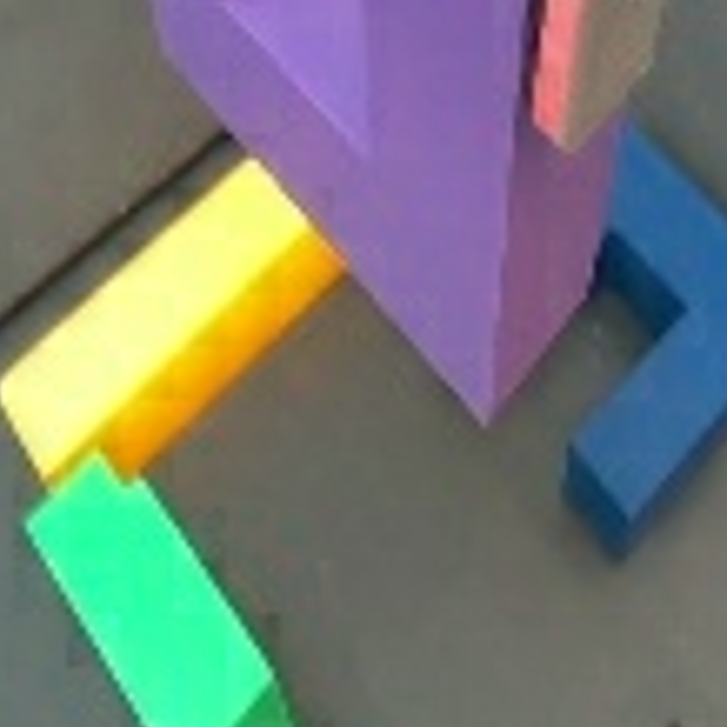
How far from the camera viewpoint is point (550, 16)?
0.13 meters

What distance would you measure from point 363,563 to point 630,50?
0.28 m

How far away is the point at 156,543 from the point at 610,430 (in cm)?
16.7

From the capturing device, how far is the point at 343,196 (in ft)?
0.67

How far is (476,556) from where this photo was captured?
0.40 meters

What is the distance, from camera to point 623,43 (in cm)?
13.5

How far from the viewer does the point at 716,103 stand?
43.3 centimetres

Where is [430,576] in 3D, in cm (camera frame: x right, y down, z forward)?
(2.5, 5.8, 39.4)

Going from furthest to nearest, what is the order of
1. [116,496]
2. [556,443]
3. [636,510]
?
[556,443]
[636,510]
[116,496]

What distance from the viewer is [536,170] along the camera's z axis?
0.16 meters

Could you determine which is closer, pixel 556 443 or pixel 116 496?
pixel 116 496

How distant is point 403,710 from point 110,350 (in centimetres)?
14.6

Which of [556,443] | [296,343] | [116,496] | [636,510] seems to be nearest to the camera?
[116,496]

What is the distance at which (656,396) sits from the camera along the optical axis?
38.2cm

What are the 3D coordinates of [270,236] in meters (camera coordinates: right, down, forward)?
(-0.036, -0.038, 0.414)

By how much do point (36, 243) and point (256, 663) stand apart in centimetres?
22.4

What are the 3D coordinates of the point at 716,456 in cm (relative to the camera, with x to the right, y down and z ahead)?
(13.7, 2.7, 40.3)

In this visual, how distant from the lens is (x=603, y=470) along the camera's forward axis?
372mm

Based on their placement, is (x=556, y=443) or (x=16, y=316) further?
(x=16, y=316)

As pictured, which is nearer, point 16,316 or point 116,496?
point 116,496

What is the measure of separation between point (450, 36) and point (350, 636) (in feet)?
0.87

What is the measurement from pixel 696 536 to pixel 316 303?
0.551 ft

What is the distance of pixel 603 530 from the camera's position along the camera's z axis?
387mm
